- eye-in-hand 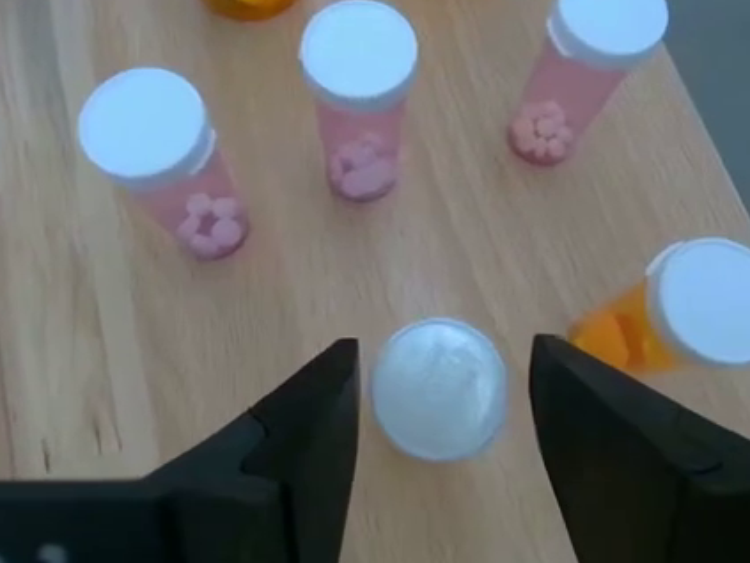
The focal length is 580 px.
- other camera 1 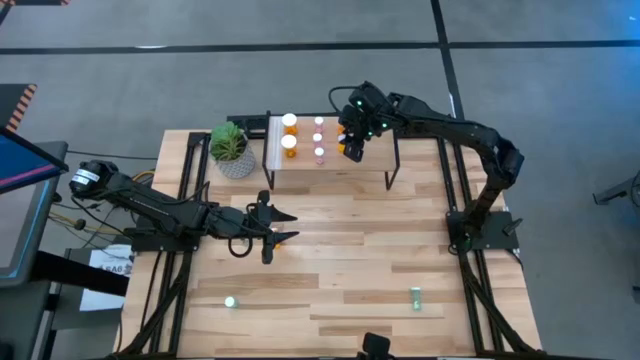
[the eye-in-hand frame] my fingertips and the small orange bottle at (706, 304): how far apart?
About 5.3 cm from the small orange bottle at (706, 304).

